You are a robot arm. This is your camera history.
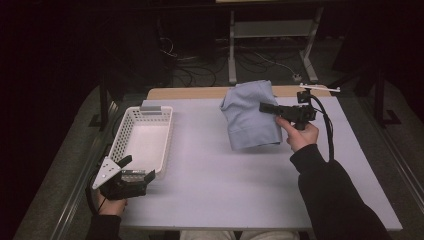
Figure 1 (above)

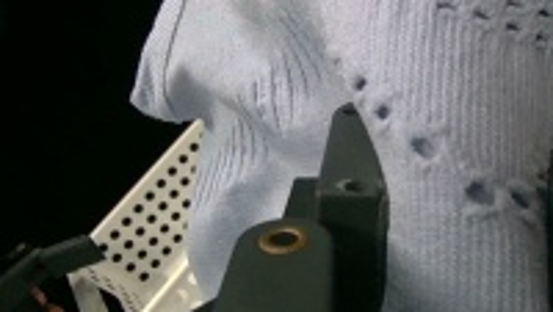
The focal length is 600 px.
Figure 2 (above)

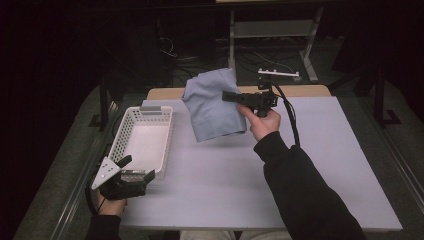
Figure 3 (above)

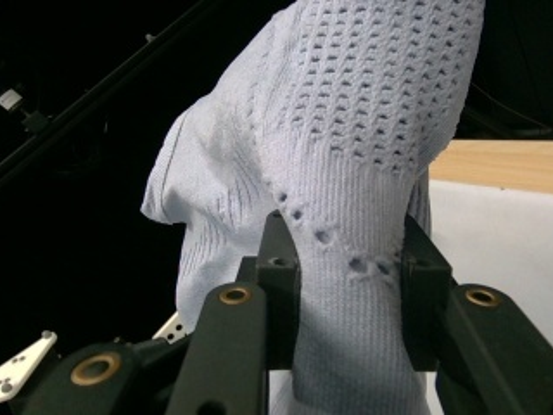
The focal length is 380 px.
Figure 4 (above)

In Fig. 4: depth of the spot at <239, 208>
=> 12.1 cm
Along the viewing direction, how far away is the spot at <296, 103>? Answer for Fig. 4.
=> 8.5 cm
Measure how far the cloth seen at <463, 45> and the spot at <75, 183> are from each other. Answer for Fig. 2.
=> 121.6 cm
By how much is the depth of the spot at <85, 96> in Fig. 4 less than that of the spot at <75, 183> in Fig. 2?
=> 30.9 cm
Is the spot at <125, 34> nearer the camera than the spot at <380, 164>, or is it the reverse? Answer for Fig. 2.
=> the spot at <380, 164>
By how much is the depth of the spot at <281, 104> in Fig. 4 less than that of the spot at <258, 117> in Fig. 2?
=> 4.2 cm
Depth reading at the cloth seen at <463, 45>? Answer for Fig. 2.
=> 7.7 cm
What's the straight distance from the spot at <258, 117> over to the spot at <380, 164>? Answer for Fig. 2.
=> 5.1 cm
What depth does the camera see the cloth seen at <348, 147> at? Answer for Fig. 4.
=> 8.1 cm
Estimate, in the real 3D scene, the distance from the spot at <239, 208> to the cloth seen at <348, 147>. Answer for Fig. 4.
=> 5.0 cm
